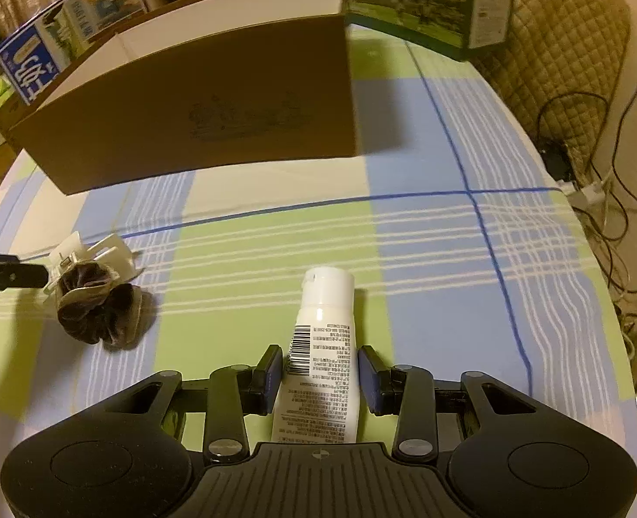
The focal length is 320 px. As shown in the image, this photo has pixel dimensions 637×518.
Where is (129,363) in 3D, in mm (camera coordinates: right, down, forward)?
(-129, 69, 186)

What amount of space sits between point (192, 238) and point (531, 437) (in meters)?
0.237

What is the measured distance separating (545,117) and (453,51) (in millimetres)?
382

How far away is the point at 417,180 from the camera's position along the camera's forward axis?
232 millimetres

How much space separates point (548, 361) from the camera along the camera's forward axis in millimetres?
148

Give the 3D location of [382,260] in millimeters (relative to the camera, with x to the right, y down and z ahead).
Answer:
(40, 1, 201)

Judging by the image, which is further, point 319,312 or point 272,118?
point 272,118

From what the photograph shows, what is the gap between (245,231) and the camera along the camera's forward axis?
0.228 meters

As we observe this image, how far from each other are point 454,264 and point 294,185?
0.130 metres

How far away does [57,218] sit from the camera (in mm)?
282

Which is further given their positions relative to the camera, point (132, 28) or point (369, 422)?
point (132, 28)

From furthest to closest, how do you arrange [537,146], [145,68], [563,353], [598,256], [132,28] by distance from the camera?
[537,146]
[598,256]
[132,28]
[145,68]
[563,353]

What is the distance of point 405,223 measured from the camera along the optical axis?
21.3 centimetres

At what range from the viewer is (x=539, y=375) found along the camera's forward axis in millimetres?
145

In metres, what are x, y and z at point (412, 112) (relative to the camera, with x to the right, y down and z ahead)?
(0.088, -0.139, 0.276)

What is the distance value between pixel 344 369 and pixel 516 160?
23.0 centimetres

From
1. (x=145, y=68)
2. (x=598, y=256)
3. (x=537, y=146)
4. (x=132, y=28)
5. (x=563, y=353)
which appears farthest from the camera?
(x=537, y=146)

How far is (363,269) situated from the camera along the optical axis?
20.0 cm

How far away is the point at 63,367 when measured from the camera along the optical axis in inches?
7.39

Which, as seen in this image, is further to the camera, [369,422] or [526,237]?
[526,237]

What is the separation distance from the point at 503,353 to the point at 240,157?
24.1 cm

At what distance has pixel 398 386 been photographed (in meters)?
0.096

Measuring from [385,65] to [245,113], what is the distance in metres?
0.213
